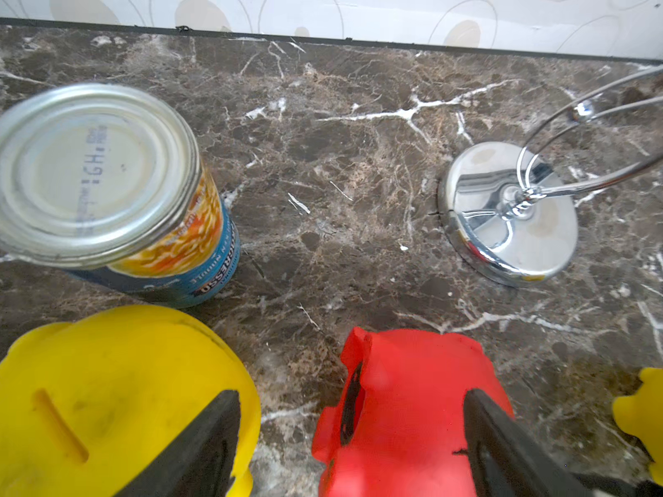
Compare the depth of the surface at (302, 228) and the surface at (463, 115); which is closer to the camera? The surface at (302, 228).
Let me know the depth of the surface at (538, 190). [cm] 24.1 centimetres.
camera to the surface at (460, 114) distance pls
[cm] 31.9 centimetres.
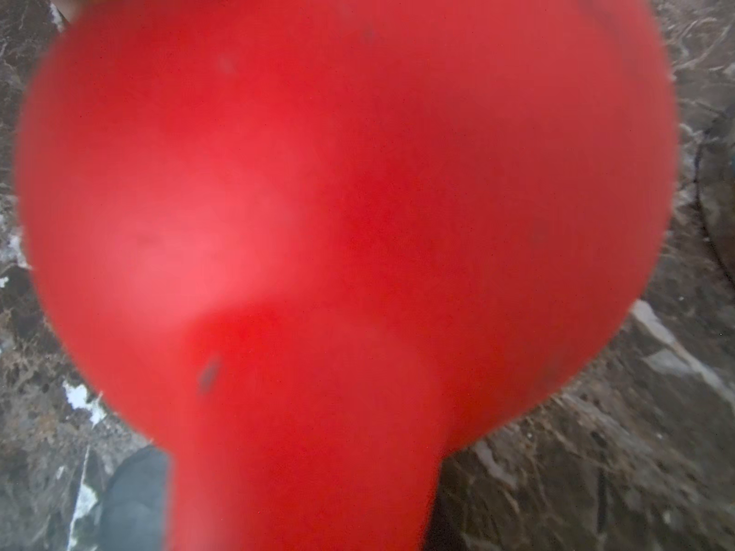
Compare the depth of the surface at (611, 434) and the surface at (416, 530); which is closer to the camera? The surface at (416, 530).
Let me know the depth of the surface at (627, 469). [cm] 9.6 centimetres.
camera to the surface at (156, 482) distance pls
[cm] 10.5 centimetres.
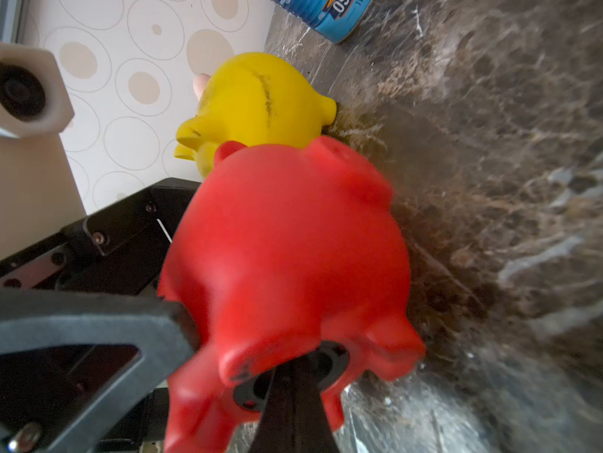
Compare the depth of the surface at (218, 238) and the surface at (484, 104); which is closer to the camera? The surface at (218, 238).
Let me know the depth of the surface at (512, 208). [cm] 9.1 centimetres.
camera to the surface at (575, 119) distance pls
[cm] 8.2 centimetres.
